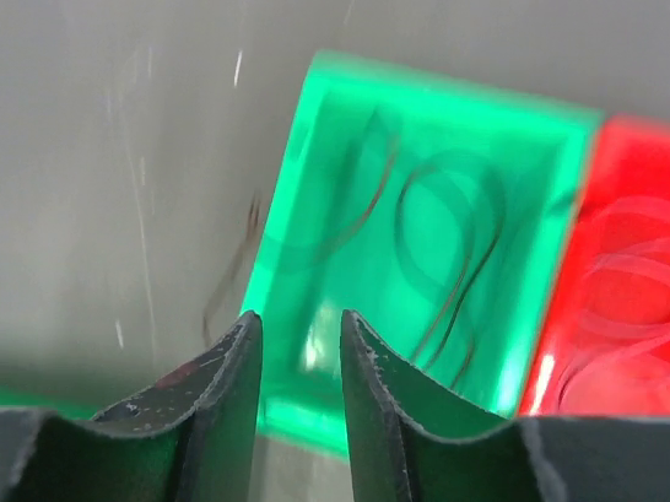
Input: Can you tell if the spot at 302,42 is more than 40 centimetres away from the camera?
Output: No
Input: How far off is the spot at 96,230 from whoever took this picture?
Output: Seen from the camera, the spot at 96,230 lies at a depth of 30.1 centimetres.
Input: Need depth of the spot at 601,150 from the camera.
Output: The spot at 601,150 is at a depth of 18.6 centimetres.
